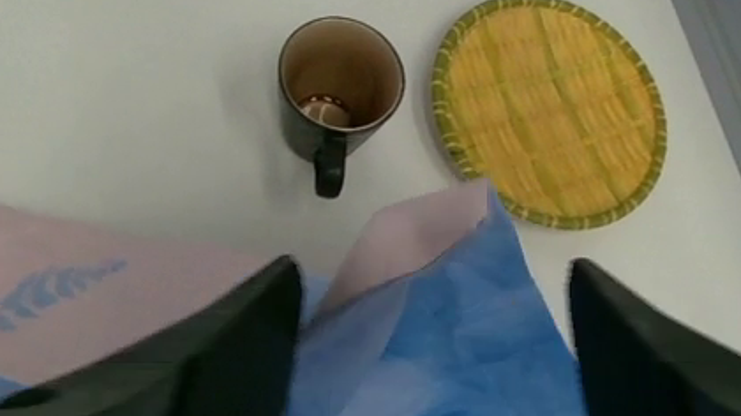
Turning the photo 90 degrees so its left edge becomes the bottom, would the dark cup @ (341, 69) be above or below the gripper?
Below
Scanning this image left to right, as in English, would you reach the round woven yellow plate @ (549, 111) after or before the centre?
After
